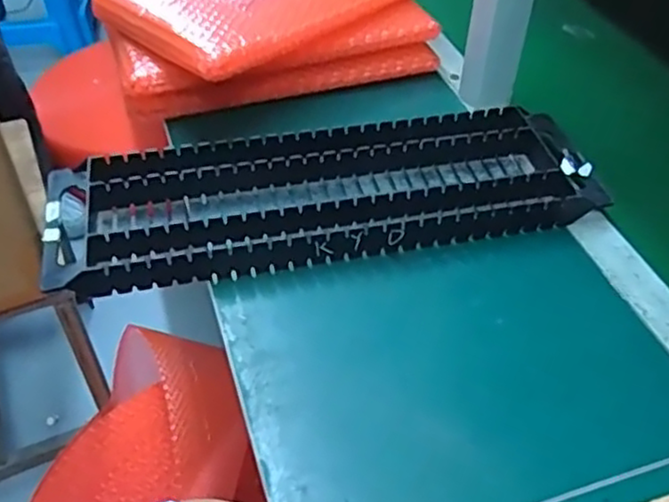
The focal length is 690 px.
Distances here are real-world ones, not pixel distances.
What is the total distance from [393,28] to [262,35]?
154mm

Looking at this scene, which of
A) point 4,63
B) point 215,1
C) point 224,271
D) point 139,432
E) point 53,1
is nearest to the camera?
point 224,271

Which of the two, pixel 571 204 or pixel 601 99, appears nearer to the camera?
pixel 571 204

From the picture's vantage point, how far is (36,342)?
58.24 inches

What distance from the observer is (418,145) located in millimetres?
628

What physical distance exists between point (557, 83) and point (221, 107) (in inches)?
17.33

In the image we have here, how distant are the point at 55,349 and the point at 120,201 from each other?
3.375 feet

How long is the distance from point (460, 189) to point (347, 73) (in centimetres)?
21.5

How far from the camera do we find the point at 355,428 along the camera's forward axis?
461 mm

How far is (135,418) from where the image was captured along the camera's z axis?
1.084 metres

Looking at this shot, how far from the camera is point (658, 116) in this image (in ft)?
2.681

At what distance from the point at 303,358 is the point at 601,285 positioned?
0.804 ft

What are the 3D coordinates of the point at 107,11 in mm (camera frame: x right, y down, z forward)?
(-225, -238, 690)

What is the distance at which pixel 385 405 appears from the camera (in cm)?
47.7

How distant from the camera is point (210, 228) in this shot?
1.821 ft

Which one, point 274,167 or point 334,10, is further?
point 334,10

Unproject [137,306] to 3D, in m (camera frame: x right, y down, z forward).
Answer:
(-0.417, 0.117, 1.470)

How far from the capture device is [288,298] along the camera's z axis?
21.25 inches

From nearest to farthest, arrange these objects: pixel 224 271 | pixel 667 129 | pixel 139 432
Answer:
pixel 224 271
pixel 667 129
pixel 139 432

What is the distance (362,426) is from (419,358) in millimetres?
73

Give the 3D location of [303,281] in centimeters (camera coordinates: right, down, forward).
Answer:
(-2.4, 2.4, 55.0)

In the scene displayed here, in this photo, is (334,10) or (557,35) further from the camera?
(557,35)

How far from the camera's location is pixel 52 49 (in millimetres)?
2114
